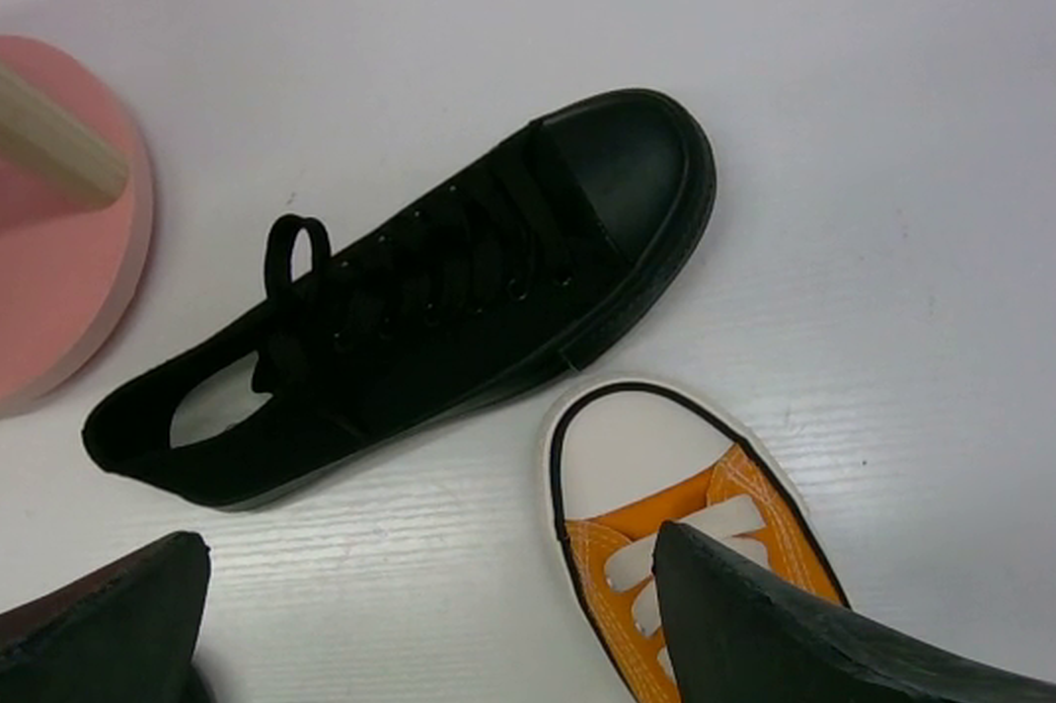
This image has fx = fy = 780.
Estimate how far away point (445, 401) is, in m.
0.291
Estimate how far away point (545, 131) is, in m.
0.284
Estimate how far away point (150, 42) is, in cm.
38.1
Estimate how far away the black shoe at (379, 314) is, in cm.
27.9
